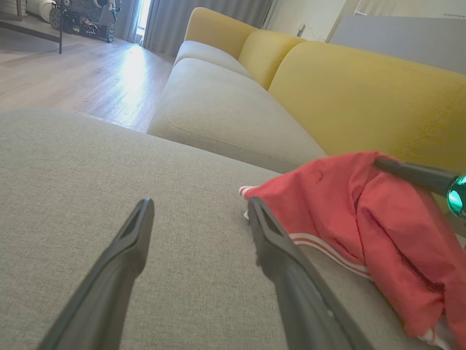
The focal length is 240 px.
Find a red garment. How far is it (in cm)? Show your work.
Pixel: (354, 212)
Opposite edges: (369, 276), (433, 199)
Size in the image = sqrt((433 - 369)^2 + (276 - 199)^2) = 100 px
True size: about 10.4 cm
Depth = focal length * true size / size in the image = 240 * 10.4 / 100 = 25.0 cm
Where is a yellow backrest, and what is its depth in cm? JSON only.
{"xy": [371, 101], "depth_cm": 70.7}
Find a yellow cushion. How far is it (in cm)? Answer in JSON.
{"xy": [269, 45], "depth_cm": 169.7}
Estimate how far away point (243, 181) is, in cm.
36.7
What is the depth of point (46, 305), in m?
0.16
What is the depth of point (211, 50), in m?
2.10
